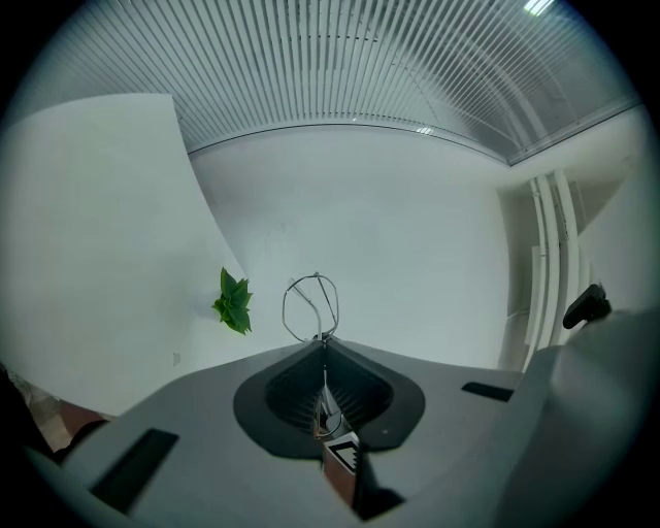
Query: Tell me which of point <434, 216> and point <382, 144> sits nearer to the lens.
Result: Point <382, 144>
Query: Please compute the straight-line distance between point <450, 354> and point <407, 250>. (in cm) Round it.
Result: 60 cm
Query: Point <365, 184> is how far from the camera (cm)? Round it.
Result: 59 cm
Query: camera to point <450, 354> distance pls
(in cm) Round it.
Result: 62 cm
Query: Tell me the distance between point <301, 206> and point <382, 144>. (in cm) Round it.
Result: 40 cm
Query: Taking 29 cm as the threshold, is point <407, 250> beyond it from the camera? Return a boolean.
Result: True
